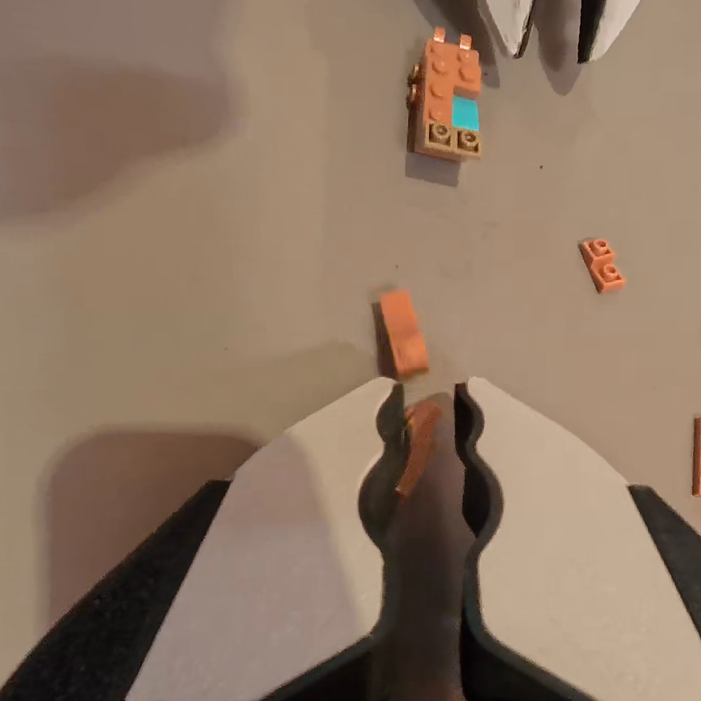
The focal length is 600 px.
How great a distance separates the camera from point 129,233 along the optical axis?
0.536 feet

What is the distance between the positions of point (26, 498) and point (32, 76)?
0.109m

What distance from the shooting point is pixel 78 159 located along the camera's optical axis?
0.169m

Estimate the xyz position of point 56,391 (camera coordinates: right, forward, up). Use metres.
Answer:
(-0.065, 0.145, -0.011)

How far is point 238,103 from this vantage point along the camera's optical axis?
7.23 inches

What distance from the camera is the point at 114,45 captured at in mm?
184

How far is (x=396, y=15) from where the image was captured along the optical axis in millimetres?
206

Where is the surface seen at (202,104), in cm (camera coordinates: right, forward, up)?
(-3.8, 18.2, 6.5)

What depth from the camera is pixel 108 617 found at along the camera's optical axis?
73mm

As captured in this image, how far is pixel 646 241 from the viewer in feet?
0.614

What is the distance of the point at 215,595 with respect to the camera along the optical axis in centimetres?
7.5

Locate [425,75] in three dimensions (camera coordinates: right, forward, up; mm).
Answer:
(23, 177, 75)

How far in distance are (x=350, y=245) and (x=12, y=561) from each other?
10.9 cm

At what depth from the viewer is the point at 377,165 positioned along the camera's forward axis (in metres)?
0.183
